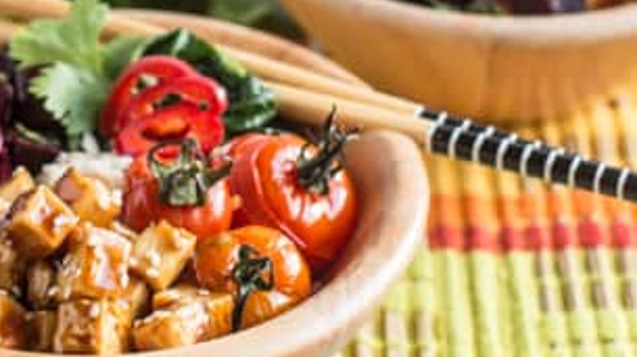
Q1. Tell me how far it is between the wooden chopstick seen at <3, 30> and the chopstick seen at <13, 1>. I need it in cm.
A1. ~1.3 cm

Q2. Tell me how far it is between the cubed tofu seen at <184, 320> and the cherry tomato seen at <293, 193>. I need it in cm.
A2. ~5.3 cm

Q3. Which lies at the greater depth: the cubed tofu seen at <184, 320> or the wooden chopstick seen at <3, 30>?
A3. the wooden chopstick

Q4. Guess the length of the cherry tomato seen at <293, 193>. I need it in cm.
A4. ~3.7 cm

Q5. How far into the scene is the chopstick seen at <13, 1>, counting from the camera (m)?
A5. ~0.802 m

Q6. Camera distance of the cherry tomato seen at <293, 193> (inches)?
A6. ~27.9 in

